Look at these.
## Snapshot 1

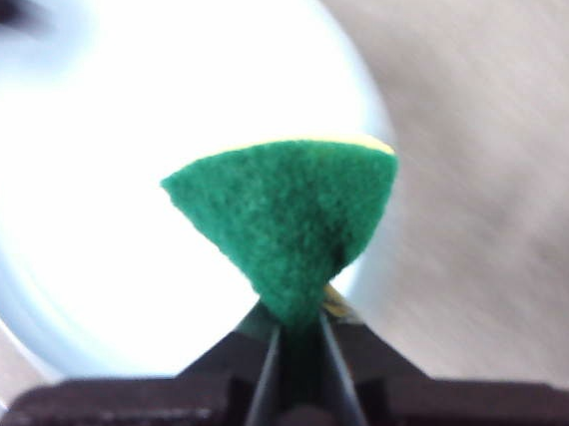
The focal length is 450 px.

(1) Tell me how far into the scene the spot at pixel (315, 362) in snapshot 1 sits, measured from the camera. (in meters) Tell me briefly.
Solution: About 0.103 metres.
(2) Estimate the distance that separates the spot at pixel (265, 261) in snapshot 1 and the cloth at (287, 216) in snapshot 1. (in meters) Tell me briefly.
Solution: It comes to 0.011 metres.
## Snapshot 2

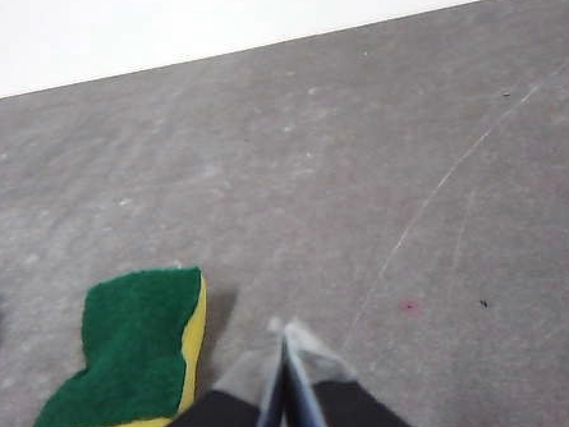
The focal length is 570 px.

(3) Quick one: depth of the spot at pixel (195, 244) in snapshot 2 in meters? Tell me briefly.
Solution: 0.404 metres from the camera.
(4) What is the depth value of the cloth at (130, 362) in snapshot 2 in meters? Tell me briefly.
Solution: Approximately 0.268 metres.
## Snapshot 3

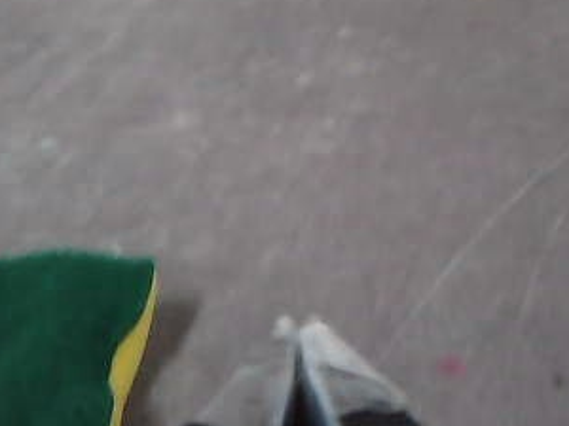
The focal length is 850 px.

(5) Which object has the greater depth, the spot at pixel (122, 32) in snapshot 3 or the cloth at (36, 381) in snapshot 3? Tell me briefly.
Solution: The spot at pixel (122, 32) in snapshot 3, it's more distant.
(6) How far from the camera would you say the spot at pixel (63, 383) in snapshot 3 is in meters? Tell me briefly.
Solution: Its depth is about 0.276 metres.
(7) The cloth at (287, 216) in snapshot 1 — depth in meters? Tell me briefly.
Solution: Around 0.101 metres.
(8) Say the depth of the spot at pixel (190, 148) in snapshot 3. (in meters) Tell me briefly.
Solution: Looks like 0.467 metres.
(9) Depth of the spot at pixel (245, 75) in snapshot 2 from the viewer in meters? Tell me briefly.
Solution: The depth is 0.688 metres.
